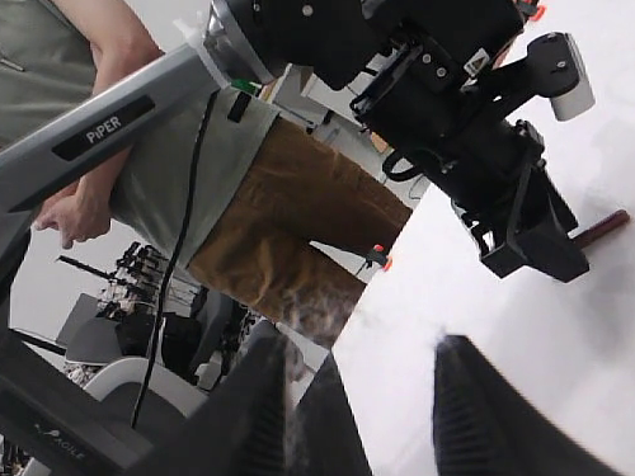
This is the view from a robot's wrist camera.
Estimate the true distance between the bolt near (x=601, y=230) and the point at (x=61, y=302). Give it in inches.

128.1

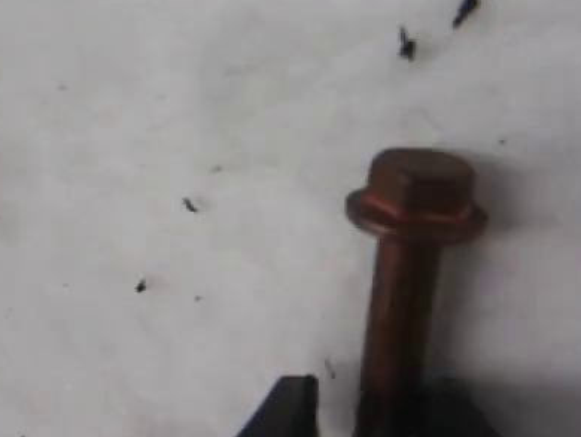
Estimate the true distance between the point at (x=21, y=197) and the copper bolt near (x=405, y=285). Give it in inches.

3.4

